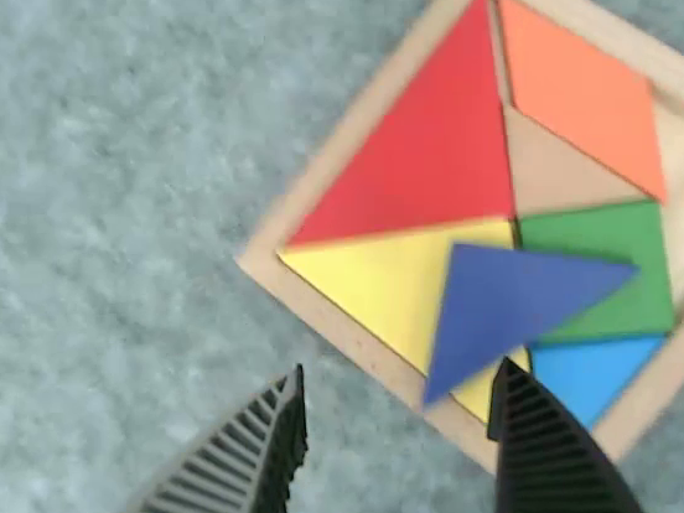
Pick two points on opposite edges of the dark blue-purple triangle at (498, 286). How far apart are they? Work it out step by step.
Physical size ≈ 3.1 cm
Edges: (473, 244), (531, 340)
Size in the image = √((531 - 473)² + (340 - 244)²) = 112 px
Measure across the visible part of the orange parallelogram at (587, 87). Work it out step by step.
Physical size ≈ 2.6 cm
Edges: (556, 136), (609, 55)
Size in the image = √((609 - 556)² + (136 - 55)²) = 97 px
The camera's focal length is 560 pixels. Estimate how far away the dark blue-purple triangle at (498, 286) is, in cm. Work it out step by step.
Distance = focal length × physical size / size in the image = 560 × 3.1 / 112 = 15.5 cm
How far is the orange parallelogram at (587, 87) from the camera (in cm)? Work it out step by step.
Distance = focal length × physical size / size in the image = 560 × 2.6 / 97 = 15.0 cm
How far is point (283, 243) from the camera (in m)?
0.172
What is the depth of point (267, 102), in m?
0.183
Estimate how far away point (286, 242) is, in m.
0.172
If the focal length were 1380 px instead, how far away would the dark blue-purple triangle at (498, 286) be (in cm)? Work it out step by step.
Distance = focal length × physical size / size in the image = 1380 × 3.1 / 112 = 38.2 cm
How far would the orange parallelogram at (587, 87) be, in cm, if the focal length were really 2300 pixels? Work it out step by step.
Distance = focal length × physical size / size in the image = 2300 × 2.6 / 97 = 61.6 cm
